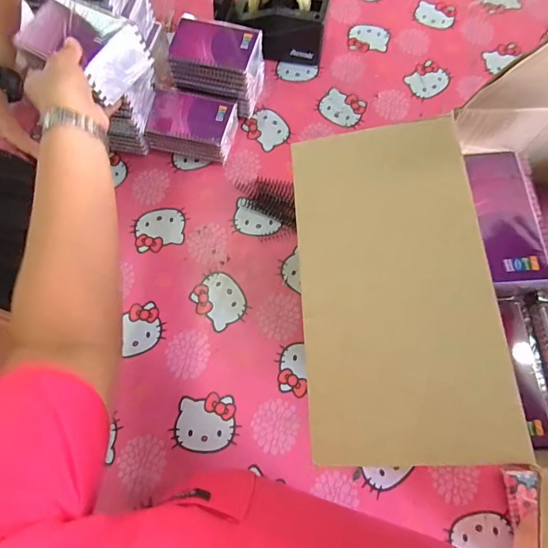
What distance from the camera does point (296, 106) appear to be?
27.79 inches

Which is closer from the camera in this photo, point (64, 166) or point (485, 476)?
point (64, 166)

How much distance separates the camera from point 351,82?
71.8cm

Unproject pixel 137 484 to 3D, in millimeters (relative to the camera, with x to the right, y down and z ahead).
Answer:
(-176, 270, 512)

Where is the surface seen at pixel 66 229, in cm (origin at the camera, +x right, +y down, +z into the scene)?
(-18.6, -4.0, 35.1)

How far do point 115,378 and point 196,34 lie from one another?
0.53 meters

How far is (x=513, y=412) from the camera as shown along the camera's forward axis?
10.33 inches

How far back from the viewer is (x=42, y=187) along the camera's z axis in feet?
1.18

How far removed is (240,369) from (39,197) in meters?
0.33

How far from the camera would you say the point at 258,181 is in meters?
0.66

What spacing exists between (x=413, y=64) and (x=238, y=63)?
1.146 ft

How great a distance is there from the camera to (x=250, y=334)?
574mm

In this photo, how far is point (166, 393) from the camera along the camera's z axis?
0.55 metres

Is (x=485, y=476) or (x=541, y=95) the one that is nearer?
(x=541, y=95)

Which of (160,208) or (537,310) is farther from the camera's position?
(160,208)

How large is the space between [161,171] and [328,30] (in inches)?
17.11

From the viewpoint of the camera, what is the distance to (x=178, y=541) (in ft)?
0.81

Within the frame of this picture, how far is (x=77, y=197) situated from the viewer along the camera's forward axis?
1.173 feet

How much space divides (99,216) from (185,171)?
319 millimetres

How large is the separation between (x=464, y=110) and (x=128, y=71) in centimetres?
37.6

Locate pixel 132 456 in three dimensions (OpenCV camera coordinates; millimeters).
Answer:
(-186, 239, 521)

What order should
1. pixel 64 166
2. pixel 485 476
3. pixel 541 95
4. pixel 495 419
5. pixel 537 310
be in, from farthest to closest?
1. pixel 485 476
2. pixel 537 310
3. pixel 64 166
4. pixel 541 95
5. pixel 495 419

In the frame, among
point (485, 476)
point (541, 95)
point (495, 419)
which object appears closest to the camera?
point (495, 419)
